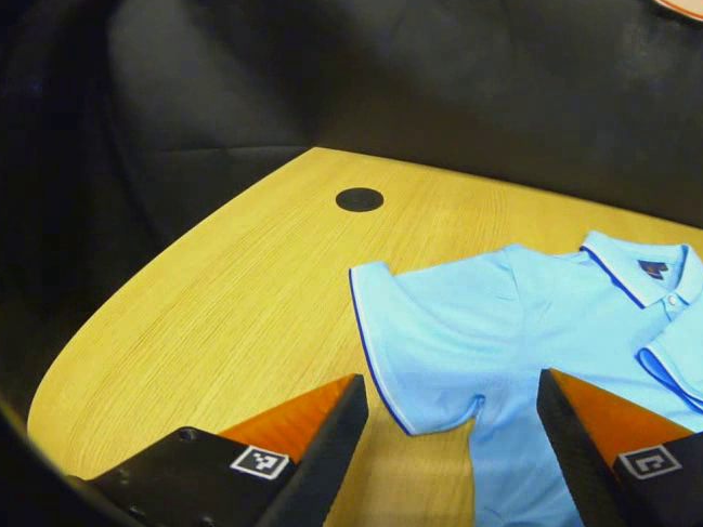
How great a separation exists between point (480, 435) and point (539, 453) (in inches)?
1.38

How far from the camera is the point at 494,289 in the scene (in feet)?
0.846

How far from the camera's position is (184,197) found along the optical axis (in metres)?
0.591

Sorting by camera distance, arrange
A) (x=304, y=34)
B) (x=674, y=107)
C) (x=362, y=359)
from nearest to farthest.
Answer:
(x=362, y=359), (x=674, y=107), (x=304, y=34)

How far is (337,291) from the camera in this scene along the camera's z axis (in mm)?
258

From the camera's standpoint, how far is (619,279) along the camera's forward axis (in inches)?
9.82

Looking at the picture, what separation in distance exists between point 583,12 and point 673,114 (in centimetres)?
18.8

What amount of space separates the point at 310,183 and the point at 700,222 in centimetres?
56.3

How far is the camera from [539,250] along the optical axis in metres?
0.295

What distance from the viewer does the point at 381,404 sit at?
0.598ft

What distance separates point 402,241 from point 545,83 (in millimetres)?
279

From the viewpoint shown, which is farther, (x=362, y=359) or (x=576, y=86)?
(x=576, y=86)

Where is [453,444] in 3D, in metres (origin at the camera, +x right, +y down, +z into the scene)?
(0.045, 0.110, 0.155)

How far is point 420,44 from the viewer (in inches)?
13.47

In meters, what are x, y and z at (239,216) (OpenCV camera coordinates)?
(-0.118, -0.050, 0.344)

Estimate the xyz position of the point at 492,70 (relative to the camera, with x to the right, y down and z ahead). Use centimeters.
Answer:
(15.2, -26.2, 32.8)

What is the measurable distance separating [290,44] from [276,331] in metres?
0.437

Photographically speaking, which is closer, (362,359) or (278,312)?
(362,359)

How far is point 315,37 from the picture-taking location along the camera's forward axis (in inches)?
15.19

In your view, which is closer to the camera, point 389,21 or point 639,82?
point 639,82

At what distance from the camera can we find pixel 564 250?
295 mm

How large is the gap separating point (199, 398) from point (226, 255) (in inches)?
5.85

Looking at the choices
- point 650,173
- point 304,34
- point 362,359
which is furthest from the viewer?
point 304,34
